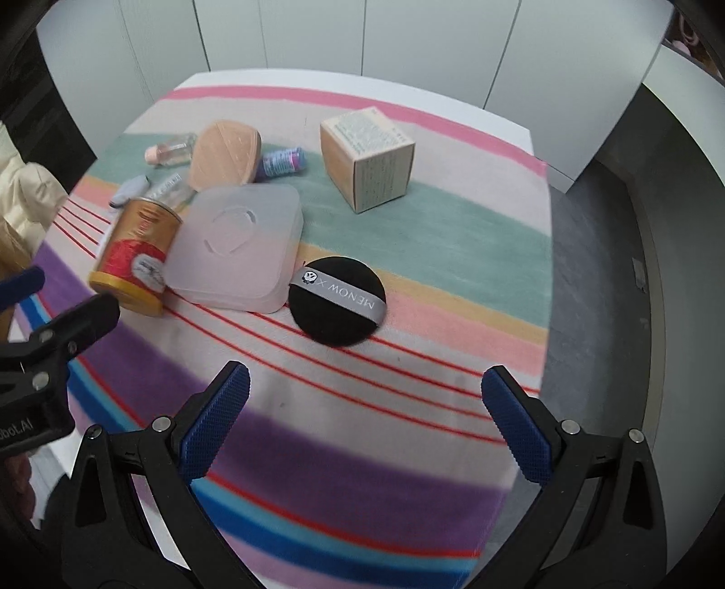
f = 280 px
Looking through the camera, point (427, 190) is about 20.4 centimetres away.
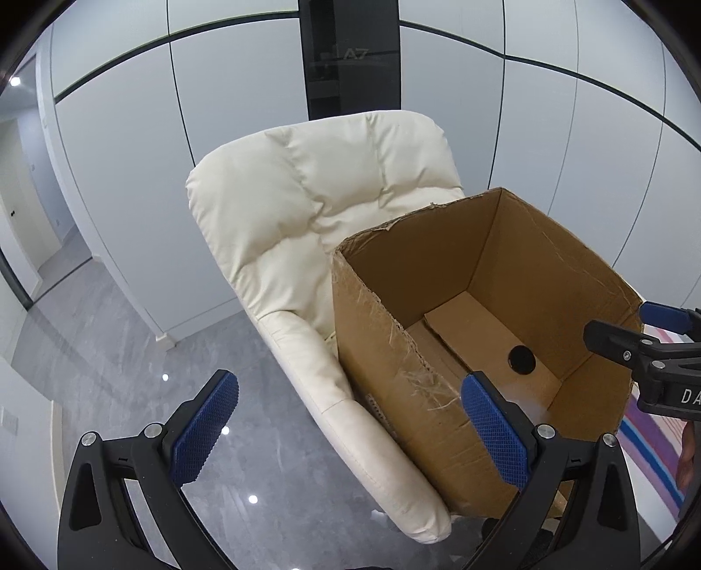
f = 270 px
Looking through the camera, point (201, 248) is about 79.0 centimetres away.
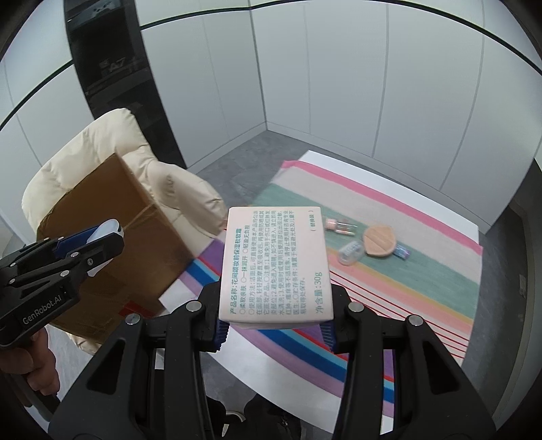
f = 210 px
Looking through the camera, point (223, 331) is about 7.3 centimetres away.
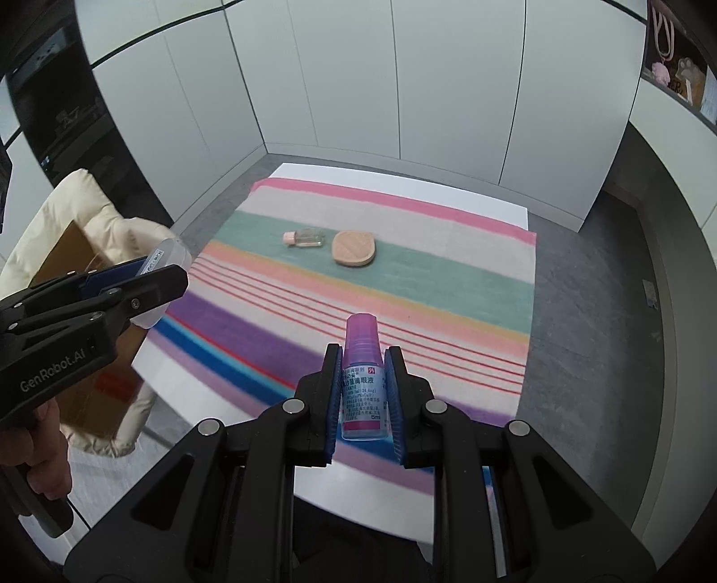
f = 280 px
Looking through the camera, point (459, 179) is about 112.0 centimetres away.
